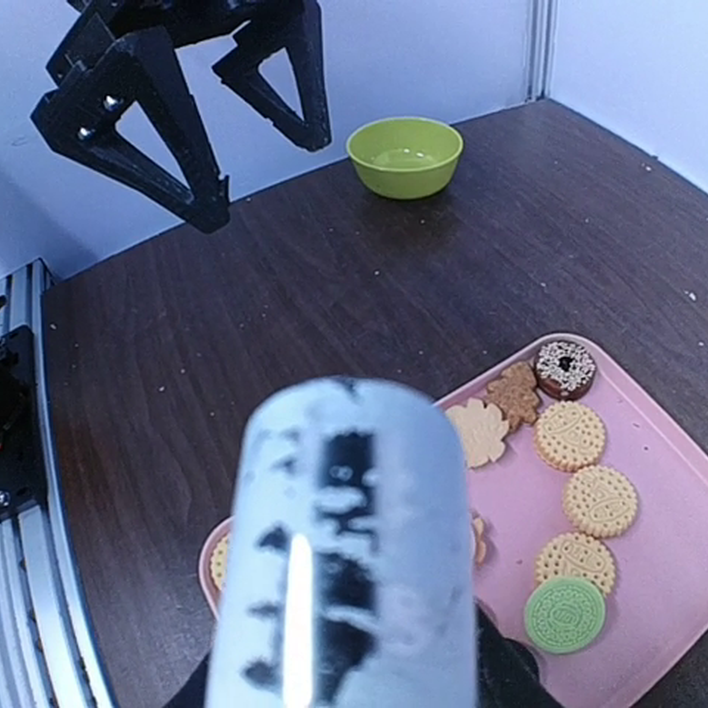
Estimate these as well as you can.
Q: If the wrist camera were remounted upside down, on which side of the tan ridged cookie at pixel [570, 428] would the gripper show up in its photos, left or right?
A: right
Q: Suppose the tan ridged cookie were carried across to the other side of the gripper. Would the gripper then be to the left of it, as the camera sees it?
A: no
